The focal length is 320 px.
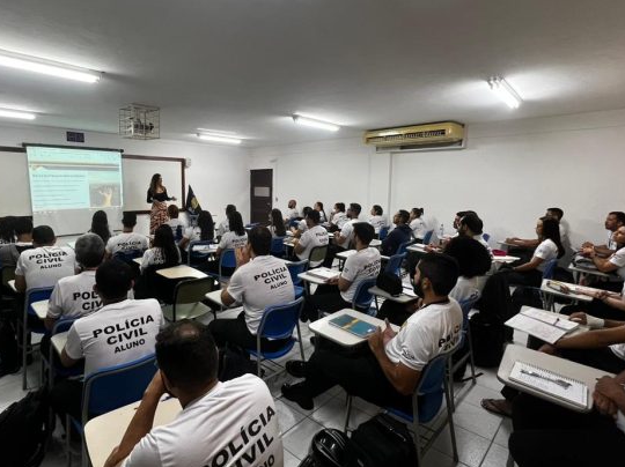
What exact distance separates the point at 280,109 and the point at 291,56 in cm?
232

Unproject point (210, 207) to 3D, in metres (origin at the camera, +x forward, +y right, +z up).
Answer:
(10.04, -3.38, 0.86)

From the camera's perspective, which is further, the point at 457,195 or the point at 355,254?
the point at 457,195

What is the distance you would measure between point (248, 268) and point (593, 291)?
323 cm

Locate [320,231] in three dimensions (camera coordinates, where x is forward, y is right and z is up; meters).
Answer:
(4.97, 0.06, 0.04)

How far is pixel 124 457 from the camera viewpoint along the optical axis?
1.05 m

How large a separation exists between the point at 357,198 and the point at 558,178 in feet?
13.3

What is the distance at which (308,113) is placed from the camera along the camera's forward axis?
5798 mm

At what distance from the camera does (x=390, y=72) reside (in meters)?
3.66

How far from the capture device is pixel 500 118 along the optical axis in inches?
259

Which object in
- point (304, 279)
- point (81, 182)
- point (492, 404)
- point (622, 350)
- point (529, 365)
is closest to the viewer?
point (529, 365)

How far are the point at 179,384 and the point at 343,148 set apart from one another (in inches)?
333

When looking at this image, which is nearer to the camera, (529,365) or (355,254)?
(529,365)

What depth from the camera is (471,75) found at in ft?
12.7

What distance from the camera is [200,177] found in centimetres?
972

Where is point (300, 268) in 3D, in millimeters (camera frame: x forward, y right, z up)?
(3981, -191, -420)

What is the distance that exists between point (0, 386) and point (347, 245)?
5.25 metres

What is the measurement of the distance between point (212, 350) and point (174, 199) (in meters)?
8.68

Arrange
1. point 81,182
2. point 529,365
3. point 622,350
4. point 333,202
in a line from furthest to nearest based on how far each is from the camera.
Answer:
1. point 333,202
2. point 81,182
3. point 622,350
4. point 529,365

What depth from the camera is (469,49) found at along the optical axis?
3.10m

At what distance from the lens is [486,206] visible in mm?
7165

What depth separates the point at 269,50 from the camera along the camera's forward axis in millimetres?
2933

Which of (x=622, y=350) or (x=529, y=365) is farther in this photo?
(x=622, y=350)
